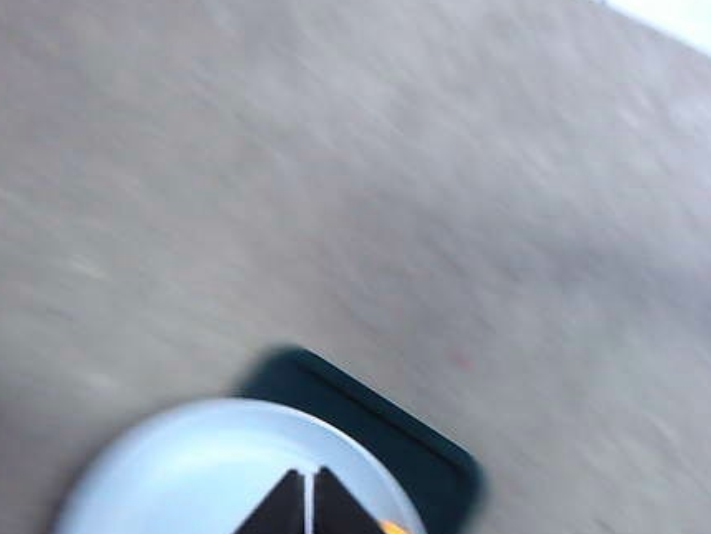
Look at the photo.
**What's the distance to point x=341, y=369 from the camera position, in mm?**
512 mm or so.

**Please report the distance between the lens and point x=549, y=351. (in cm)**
Roughly 55.1 cm.

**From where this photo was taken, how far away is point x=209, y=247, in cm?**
Roughly 55.3 cm.

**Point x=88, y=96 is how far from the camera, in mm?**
Point x=88, y=96 sits about 620 mm away.

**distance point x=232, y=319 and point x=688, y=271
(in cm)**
Looks like 36.6 cm.

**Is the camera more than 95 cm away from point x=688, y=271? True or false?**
false

